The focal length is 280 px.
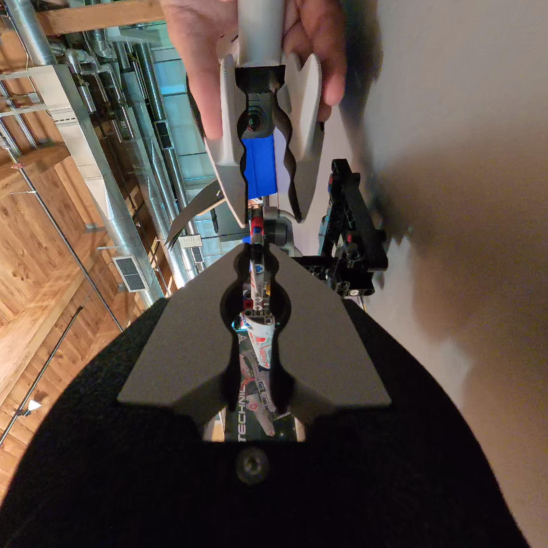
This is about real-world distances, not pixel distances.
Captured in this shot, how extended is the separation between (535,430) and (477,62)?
4.12 inches

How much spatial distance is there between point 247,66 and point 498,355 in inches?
8.02

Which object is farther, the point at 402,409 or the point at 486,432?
the point at 486,432

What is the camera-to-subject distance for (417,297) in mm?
130

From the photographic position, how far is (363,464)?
0.168ft

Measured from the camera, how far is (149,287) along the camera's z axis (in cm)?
421.8

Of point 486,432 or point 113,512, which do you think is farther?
point 486,432

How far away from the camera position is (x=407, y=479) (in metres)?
0.050

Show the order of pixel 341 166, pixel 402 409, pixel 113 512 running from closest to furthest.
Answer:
pixel 113 512, pixel 402 409, pixel 341 166

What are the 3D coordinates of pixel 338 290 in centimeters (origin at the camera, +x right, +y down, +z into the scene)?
(3.6, 1.0, 16.3)

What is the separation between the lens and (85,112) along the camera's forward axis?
10.183ft

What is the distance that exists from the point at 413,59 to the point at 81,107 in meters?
4.145

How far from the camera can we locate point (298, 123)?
0.527 feet

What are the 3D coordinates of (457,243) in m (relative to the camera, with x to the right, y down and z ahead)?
(0.063, -0.010, 0.101)

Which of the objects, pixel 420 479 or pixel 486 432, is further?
pixel 486 432

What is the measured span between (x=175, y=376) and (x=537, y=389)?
0.315 ft

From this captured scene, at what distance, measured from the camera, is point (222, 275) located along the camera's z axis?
0.107 metres

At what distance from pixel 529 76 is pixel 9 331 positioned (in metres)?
3.759

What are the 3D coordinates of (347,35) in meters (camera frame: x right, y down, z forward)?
(0.043, -0.143, 0.170)

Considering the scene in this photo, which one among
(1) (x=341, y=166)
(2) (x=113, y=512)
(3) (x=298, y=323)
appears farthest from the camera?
(1) (x=341, y=166)

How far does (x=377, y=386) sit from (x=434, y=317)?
0.065 m

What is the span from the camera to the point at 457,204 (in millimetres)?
99

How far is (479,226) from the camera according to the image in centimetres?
9.1
